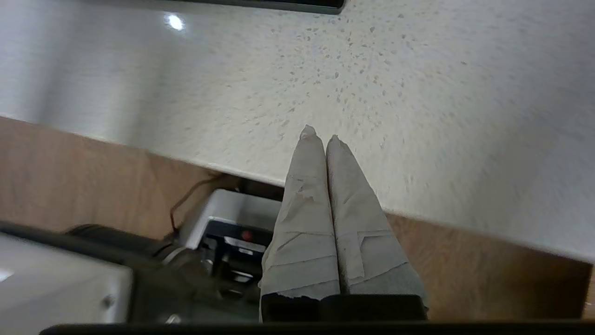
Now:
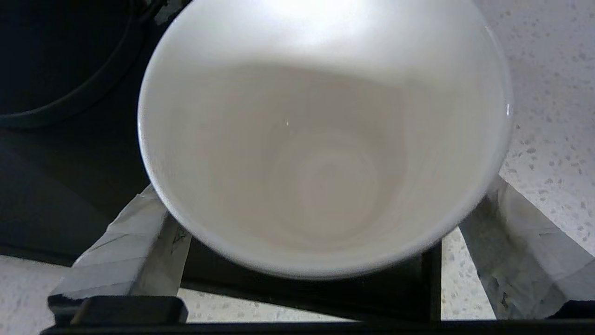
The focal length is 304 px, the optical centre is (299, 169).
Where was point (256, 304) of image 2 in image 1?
[259, 9]
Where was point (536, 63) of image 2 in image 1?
out of view
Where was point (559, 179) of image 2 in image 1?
out of view
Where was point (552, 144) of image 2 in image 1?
out of view
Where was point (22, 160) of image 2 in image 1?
out of view
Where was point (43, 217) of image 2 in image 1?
out of view
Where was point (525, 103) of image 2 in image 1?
out of view
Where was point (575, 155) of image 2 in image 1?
out of view
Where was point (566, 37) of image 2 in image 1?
out of view
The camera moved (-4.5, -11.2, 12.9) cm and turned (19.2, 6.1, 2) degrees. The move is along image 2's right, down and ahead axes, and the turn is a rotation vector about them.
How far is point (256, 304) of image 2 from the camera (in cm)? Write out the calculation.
In image 1: (259, 9)
Lens distortion: small
Without the rotation = (259, 9) rotated by (-19.2, -6.1, -2) degrees = (228, 123)
Parallax in y = 123 - 304 = -181 px
Pixels from centre = 123 - 169 = -46 px
Depth = (focal length * move down - pixels from centre * move ahead) / parallax = (304 * (-11.2) - (-46) * 12.9) / (-181) = (-3404.8 - (-593.4)) / (-181) = -2811.4 / (-181) = 15.5 cm
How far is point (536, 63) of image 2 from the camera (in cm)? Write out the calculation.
In image 1: out of view, so can't triangulate
Depth by eye: about 16.2 cm
